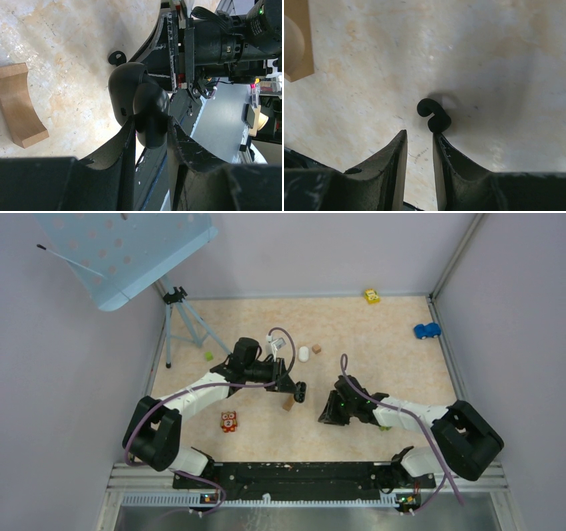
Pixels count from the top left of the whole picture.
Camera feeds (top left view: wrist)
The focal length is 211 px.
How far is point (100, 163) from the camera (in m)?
0.07
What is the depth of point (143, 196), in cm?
36.8
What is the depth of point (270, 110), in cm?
458.1
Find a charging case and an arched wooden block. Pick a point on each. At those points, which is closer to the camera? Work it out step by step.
Charging case: at (138, 97), depth ≈ 12.5 cm
Arched wooden block: at (16, 104), depth ≈ 19.7 cm
Depths: 12.5 < 19.7
Closer: charging case
